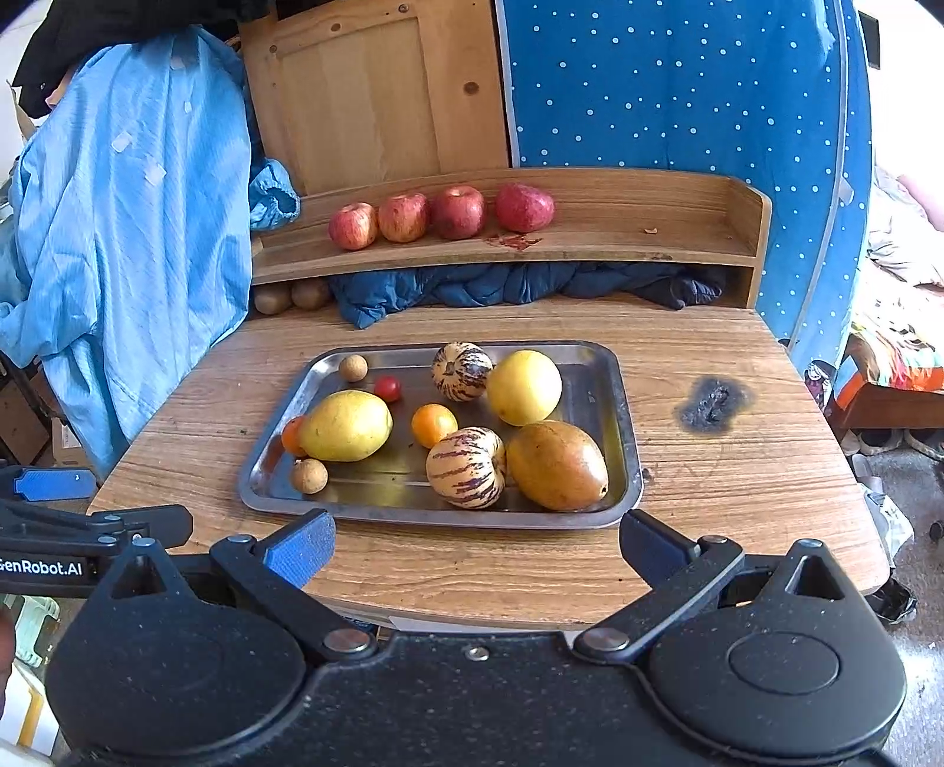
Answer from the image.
range to the round-edged wooden table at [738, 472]: 283 mm
point-to-point distance the raised wooden shelf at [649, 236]–the brownish-orange oval mango at [556, 465]: 341 mm
the round yellow citrus width estimate: 55 mm
the large yellow-green mango at [346, 425] vs the raised wooden shelf closest: the large yellow-green mango
more distant of the light blue garment / the brownish-orange oval mango at [556, 465]: the light blue garment
the shallow rectangular stainless-steel tray at [629, 449] / the light blue garment at [130, 248] distance: 557 mm
